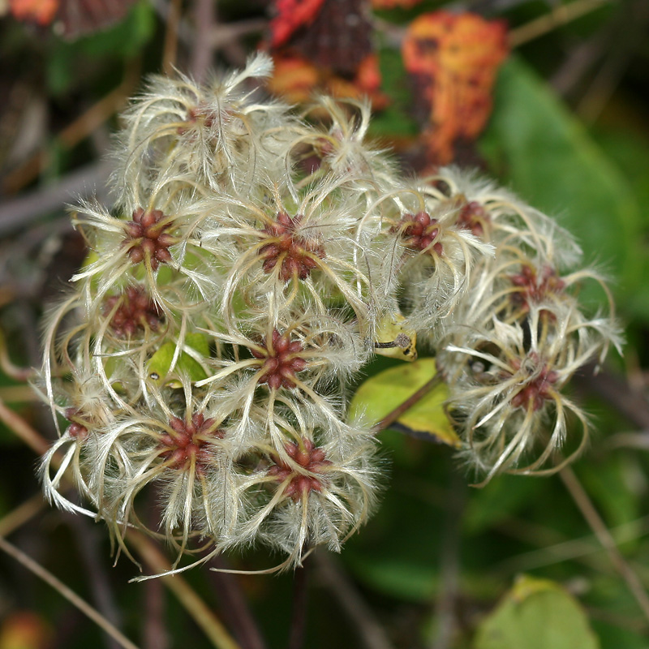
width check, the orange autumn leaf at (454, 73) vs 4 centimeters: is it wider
No
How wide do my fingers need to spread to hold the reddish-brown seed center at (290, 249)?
Roughly 1.1 centimeters
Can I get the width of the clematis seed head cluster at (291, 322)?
Roughly 9.7 centimeters
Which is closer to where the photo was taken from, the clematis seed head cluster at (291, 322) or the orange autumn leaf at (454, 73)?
The clematis seed head cluster
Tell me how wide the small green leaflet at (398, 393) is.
Roughly 1.2 centimeters
